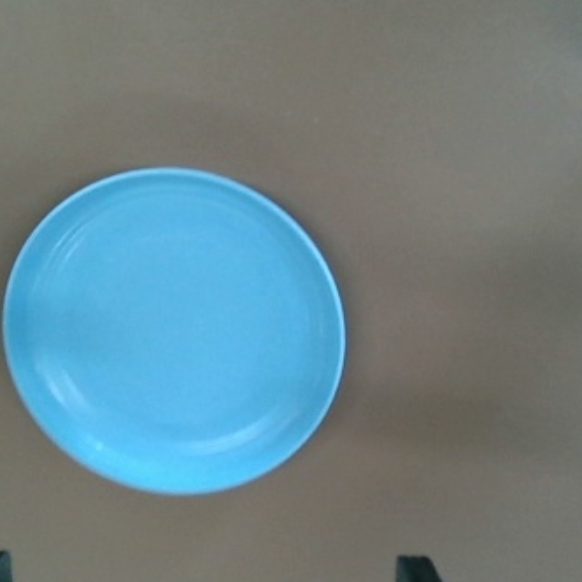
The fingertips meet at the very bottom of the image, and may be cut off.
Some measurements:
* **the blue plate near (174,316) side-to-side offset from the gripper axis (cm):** 3.5 to the left
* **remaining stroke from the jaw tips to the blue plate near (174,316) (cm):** 25.1
